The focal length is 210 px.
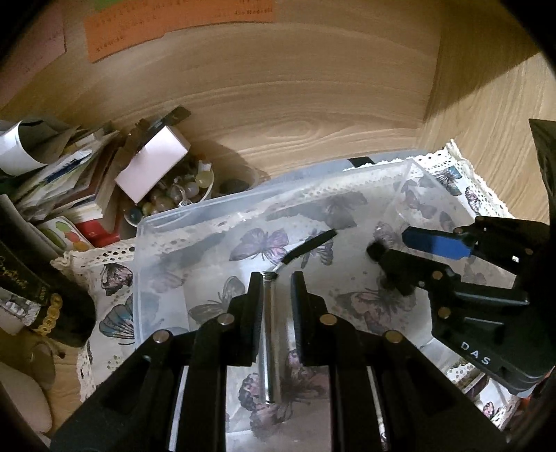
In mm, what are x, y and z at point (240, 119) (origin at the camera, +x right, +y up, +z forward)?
(-47, 129, 236)

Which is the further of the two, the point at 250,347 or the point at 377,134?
the point at 377,134

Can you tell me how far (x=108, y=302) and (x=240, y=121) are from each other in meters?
0.250

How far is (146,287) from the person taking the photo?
4.14 inches

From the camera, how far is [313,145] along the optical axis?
30.2cm

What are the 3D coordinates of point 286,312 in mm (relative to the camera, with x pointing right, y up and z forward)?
(6, -69, 159)

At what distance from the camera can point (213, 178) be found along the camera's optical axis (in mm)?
211

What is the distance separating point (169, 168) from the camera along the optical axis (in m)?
0.170

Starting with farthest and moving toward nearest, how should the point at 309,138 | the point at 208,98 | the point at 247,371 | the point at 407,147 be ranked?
the point at 407,147, the point at 309,138, the point at 208,98, the point at 247,371

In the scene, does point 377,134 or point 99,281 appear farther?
point 377,134

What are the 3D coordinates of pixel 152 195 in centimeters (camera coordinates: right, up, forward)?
(-12.2, 2.9, 18.1)

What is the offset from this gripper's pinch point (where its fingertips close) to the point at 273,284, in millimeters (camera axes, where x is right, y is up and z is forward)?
(-4, -16, 45)

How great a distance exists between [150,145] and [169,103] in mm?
75

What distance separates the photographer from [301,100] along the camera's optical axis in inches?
9.57

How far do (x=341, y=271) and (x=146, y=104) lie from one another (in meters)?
0.269

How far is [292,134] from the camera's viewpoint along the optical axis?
27.7 cm

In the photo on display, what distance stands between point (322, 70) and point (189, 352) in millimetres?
302

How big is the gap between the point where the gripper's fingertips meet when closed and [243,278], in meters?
0.062

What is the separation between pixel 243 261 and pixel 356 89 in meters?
0.278

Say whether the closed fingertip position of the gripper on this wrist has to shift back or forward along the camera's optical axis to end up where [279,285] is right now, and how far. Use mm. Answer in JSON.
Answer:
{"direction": "forward", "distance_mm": 47}

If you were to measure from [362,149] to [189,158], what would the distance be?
0.284 meters

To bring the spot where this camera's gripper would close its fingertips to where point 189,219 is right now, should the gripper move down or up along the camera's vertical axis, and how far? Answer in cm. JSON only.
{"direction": "up", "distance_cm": 3.9}

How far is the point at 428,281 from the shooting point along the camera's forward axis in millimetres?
100

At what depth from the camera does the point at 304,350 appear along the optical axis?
0.066 m

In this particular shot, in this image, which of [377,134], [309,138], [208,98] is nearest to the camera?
[208,98]

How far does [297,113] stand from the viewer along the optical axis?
25.5 cm

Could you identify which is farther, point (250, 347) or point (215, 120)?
point (215, 120)
